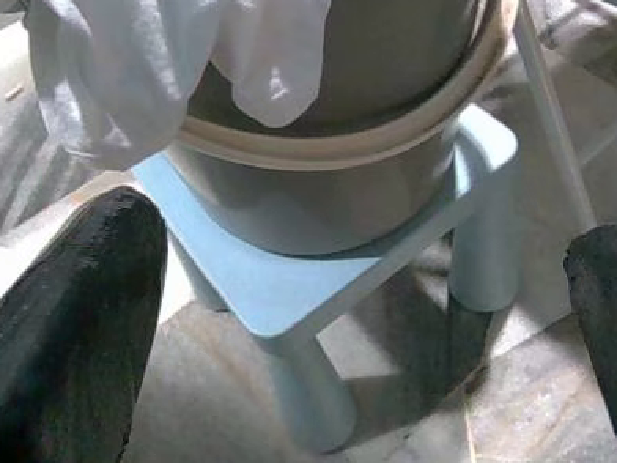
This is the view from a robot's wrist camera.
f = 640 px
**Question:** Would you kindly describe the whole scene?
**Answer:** A grey, round container with a pale rim sits on a light blue stool, with whitish, translucent plastic hanging over its edge. The stool stands on a tiled floor with patches of light and shadow. Dark gripper fingers reach in from the left and right edges.

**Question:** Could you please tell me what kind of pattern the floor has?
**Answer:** Stone-like tiles with veining

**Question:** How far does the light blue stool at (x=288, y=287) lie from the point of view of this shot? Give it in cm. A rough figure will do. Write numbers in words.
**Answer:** fifty-four centimetres

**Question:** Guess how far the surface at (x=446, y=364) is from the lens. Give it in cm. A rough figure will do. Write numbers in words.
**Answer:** seventy-seven centimetres

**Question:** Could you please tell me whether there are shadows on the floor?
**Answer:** Yes, there are.

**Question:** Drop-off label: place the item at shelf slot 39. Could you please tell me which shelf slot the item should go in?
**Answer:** The item should go in shelf slot 39.

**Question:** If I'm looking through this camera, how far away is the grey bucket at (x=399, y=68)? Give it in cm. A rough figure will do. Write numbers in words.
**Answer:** thirty-four centimetres

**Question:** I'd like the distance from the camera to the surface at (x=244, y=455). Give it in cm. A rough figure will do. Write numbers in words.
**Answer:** seventy-five centimetres

